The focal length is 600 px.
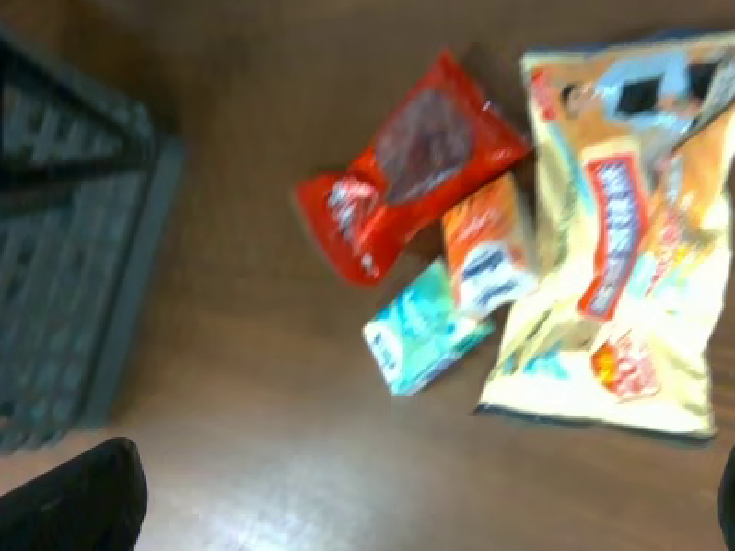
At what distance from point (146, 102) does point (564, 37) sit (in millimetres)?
520

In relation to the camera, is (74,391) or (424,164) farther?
(74,391)

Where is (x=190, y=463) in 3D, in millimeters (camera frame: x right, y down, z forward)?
(-150, 161, 537)

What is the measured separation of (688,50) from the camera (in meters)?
0.262

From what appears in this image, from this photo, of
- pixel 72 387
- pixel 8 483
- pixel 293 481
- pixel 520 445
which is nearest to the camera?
pixel 520 445

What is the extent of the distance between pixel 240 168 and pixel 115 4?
44.3cm

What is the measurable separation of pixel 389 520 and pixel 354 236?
0.186 meters

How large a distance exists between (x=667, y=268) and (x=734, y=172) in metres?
0.073

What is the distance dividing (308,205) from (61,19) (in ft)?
2.309

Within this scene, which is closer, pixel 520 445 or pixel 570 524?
pixel 570 524

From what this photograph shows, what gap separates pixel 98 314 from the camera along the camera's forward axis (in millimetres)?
599

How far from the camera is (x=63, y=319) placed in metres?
0.573

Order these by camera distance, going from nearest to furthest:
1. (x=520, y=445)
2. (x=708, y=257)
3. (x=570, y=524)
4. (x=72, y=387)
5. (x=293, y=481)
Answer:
1. (x=708, y=257)
2. (x=570, y=524)
3. (x=520, y=445)
4. (x=293, y=481)
5. (x=72, y=387)

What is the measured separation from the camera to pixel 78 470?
0.278 feet

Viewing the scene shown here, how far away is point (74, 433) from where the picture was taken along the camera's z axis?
67.0 centimetres

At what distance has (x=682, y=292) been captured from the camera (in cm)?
27.7

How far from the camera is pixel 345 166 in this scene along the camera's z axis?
48.0cm

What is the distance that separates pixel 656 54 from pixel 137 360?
542 mm

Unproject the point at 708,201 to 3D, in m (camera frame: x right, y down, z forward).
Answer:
(0.163, -0.035, 0.269)

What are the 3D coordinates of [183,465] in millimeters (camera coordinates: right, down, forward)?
(-157, 164, 542)

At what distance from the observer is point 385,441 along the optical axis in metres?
0.405

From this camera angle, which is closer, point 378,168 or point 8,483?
point 378,168

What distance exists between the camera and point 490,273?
31.8 centimetres
